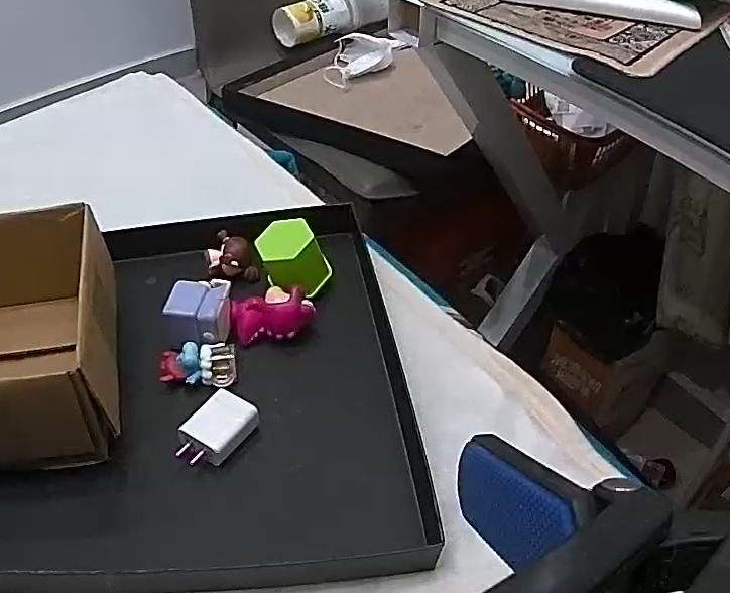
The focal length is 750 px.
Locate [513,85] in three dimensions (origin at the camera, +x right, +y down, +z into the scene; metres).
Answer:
(0.151, -0.203, 0.710)

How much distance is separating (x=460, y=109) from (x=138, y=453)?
433mm

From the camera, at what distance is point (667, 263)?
827 millimetres

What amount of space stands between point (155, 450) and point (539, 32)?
1.356 ft

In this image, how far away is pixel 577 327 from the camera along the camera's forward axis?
963 mm

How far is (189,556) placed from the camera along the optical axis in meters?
0.46

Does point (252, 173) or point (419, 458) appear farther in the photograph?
point (252, 173)

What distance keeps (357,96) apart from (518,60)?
482mm

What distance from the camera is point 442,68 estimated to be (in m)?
0.63

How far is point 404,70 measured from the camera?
106.0cm

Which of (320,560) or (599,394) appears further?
(599,394)

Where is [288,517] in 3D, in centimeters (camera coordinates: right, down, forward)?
(-4.7, 14.8, 48.7)

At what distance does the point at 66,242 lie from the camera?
23.28 inches

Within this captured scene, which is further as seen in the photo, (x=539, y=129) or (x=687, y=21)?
(x=539, y=129)

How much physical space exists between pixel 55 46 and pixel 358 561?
1.75m

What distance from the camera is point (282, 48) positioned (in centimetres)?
111.7

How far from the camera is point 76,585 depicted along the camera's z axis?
412 mm
